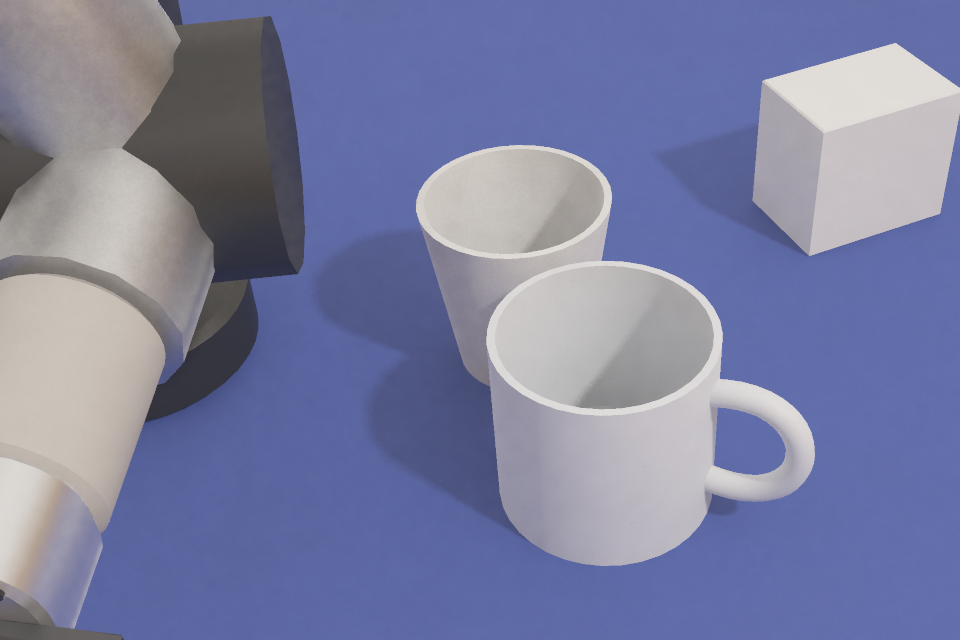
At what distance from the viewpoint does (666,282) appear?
0.482 meters

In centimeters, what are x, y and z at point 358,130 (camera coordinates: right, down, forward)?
(-6.7, -10.5, 72.2)

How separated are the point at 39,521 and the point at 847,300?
385mm

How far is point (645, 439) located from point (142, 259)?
0.176 metres

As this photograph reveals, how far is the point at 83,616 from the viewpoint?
18.81 inches

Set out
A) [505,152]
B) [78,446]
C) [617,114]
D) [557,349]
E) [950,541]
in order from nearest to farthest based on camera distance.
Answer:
[78,446], [950,541], [557,349], [505,152], [617,114]

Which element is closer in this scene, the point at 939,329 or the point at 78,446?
the point at 78,446

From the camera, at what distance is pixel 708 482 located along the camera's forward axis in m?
0.478

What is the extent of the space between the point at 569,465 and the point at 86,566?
0.173m

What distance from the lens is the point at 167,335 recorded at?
14.86 inches

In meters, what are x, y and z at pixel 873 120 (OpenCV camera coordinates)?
(0.173, -0.088, 0.571)

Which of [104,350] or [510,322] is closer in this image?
[104,350]

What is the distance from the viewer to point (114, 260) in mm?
360

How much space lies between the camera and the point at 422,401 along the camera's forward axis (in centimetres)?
55.2

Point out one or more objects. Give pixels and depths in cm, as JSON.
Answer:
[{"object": "box", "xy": [854, 147], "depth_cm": 57.7}, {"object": "mug", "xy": [629, 454], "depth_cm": 44.1}]

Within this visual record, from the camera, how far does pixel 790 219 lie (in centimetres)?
61.4

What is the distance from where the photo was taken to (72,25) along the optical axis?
0.358 m

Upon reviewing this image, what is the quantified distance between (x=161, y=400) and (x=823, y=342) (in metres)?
0.284
